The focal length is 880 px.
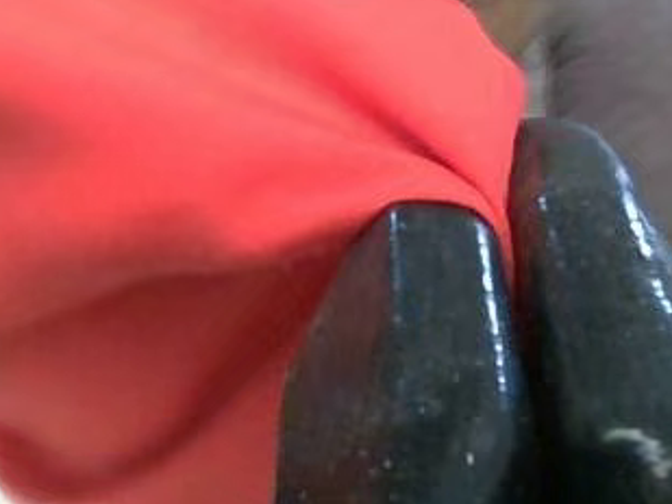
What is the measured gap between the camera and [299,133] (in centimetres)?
8.3

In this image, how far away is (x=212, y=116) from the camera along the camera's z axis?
0.085 metres

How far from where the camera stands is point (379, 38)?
9.6cm

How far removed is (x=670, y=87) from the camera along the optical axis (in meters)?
0.448

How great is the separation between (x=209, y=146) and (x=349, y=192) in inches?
0.58

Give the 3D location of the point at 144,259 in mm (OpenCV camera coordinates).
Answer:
(-19, 1, 87)

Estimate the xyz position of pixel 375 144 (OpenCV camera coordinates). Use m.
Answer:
(0.004, -0.010, 0.083)

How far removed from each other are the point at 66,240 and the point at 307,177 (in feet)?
0.091

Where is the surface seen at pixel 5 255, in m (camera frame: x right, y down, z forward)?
(-0.035, 0.000, 0.094)

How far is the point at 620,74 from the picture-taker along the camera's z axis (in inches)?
18.02

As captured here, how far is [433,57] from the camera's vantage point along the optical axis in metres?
0.097

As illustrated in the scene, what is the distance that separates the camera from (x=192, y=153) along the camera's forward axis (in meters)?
0.083

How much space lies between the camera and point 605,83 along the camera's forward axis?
45.9cm

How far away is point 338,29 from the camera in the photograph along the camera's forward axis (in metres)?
0.095
